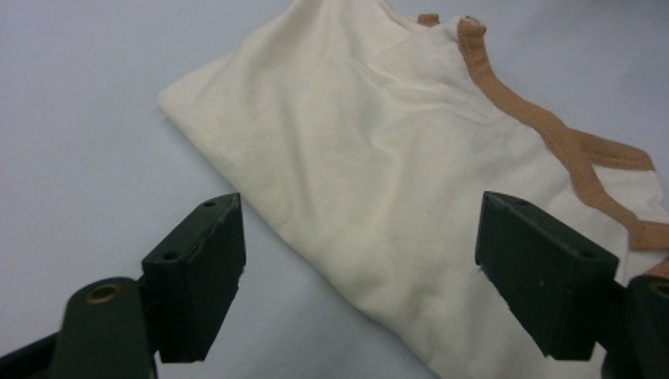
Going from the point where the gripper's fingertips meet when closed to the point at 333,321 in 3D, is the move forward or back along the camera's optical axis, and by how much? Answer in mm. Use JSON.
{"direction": "forward", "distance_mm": 20}

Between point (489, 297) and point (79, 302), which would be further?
point (489, 297)

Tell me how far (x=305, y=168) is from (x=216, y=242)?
0.278ft

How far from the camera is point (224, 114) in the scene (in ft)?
0.538

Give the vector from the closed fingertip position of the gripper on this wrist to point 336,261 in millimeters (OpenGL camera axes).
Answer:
(-8, -21, -23)

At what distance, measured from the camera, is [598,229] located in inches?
5.10

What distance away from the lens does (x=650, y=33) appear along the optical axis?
0.206m

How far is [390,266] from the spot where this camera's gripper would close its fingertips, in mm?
28

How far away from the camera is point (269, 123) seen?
0.532 ft

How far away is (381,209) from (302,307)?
51 mm

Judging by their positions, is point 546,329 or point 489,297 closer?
point 546,329

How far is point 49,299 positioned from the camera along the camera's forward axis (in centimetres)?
14.2

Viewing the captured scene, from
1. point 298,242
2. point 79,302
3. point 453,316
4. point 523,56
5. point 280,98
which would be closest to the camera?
point 79,302

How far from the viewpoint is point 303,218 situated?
14.7cm

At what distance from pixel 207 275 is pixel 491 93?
0.161 m

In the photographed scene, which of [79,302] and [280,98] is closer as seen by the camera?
[79,302]

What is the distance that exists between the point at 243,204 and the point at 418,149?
0.275 ft

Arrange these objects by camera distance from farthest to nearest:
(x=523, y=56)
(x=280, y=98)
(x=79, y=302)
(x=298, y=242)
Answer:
(x=523, y=56) > (x=280, y=98) > (x=298, y=242) > (x=79, y=302)

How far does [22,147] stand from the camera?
182 mm

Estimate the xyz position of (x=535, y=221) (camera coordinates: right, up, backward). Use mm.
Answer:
(45, -7, -76)

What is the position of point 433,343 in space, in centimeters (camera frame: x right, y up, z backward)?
(3.3, -5.2, -11.5)

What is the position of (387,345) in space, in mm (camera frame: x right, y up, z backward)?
(20, -58, -129)

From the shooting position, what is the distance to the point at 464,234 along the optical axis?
0.127 metres

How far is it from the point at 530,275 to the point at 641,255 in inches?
3.64

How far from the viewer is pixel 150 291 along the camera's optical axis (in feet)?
0.213

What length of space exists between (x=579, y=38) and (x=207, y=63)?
22.3 centimetres

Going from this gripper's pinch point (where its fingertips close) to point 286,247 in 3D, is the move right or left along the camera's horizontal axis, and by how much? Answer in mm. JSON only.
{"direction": "left", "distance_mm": 30}
